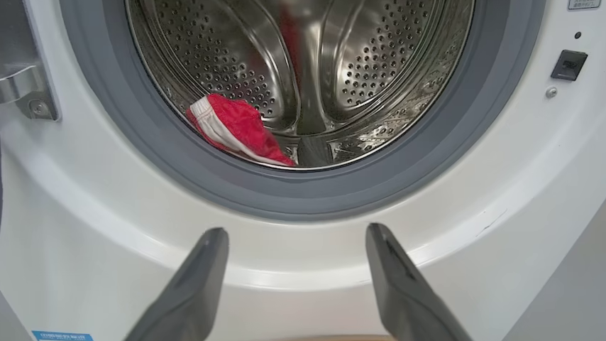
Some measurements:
How far into the scene is the surface at column 144, row 159, counting from the camera? Answer in inches.
10.6 inches
From where this photo was taken, how far away is the surface at column 345, row 241? Answer in inches.
13.2 inches
What's the depth of the surface at column 436, row 182 in this frame? Answer in inches.
12.0 inches
how far away is the surface at column 577, row 305 from the camera in this shot
Answer in inches.
23.9 inches
Give me the direct distance from the surface at column 577, row 305 to the surface at column 144, row 159. Answer in inches.
29.7 inches
